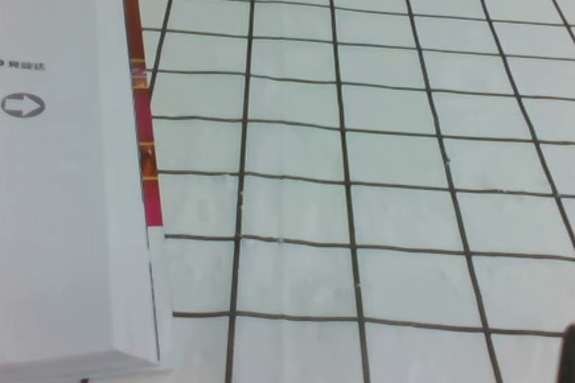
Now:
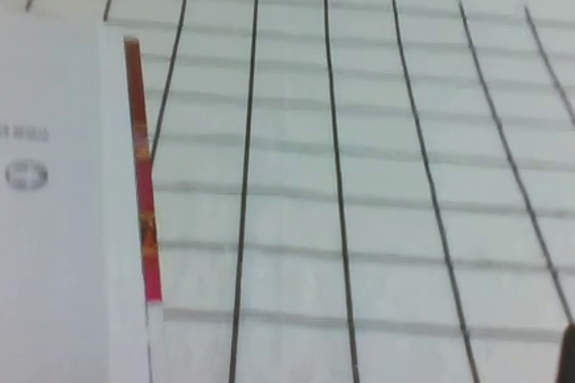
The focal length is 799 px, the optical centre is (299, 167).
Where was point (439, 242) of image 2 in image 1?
[442, 171]
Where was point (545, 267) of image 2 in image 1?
[550, 194]
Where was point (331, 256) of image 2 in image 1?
[332, 183]
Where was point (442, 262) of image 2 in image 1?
[445, 189]
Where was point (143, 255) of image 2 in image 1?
[143, 182]
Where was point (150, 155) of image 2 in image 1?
[148, 87]
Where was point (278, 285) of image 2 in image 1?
[279, 211]
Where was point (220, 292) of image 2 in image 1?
[221, 217]
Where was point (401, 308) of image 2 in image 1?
[404, 232]
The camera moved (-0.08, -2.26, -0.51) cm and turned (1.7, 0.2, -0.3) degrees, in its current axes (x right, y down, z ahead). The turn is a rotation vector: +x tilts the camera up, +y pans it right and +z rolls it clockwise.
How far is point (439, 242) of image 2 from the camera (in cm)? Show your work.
Same point in image 1: (442, 171)
Lens distortion: small
Corrected for the turn = (442, 171) rotated by (-1.7, -0.2, 0.3) degrees = (439, 195)
Shift in y = 195 - 242 = -47 px
Pixels from centre = 195 - 167 = 28 px
Depth = (focal length · move down - pixels from centre · move ahead) / shift = (799 · (-2.26) - 28 · (-0.51)) / (-47) = (-1805.74 - (-14.28)) / (-47) = -1791.46 / (-47) = 38.1 cm
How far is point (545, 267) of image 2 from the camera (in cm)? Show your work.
Same point in image 1: (550, 194)
Lens distortion: small
Corrected for the turn = (550, 194) rotated by (-1.7, -0.2, 0.3) degrees = (547, 219)
Shift in y = 219 - 267 = -48 px
Pixels from centre = 219 - 167 = 52 px
Depth = (focal length · move down - pixels from centre · move ahead) / shift = (799 · (-2.26) - 52 · (-0.51)) / (-48) = (-1805.74 - (-26.52)) / (-48) = -1779.22 / (-48) = 37.1 cm
